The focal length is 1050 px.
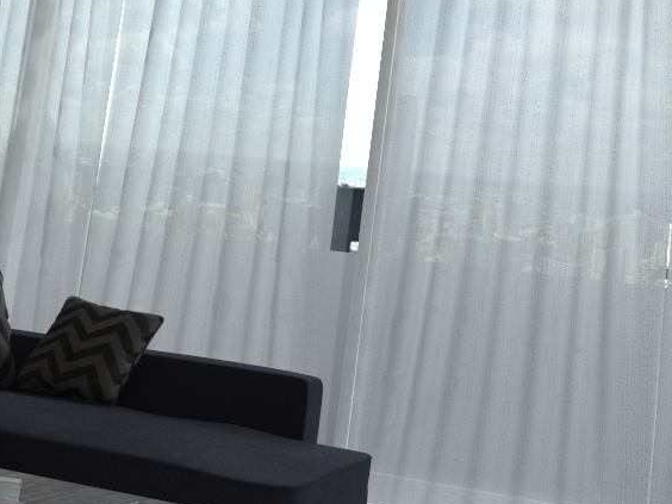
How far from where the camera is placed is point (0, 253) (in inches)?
185

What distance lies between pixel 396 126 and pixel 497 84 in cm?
43

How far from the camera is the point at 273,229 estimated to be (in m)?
4.38

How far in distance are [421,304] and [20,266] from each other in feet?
5.96

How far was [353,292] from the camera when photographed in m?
4.31

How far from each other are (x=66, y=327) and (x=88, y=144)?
3.86ft

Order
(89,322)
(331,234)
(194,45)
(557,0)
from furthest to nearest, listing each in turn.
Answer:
1. (194,45)
2. (331,234)
3. (557,0)
4. (89,322)

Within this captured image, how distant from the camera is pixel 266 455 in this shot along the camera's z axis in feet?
10.1

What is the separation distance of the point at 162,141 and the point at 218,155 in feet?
0.87

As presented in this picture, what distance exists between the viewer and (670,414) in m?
3.81

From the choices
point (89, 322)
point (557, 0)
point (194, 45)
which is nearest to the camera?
point (89, 322)

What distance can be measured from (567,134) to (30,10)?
2487 mm

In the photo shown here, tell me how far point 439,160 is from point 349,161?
43 cm

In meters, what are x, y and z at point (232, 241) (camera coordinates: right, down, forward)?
(-0.43, -0.05, 4.37)

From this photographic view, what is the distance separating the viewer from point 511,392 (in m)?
4.00

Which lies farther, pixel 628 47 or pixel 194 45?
pixel 194 45

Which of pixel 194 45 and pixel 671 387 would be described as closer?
pixel 671 387

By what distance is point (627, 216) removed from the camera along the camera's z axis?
392 centimetres

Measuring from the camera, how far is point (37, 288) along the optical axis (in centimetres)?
460

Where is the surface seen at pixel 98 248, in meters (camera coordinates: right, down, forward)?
(-1.04, -0.02, 4.59)

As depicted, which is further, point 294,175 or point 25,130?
point 25,130

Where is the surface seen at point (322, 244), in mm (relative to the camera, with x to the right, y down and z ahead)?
(-56, -31, 4281)

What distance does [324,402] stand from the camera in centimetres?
434
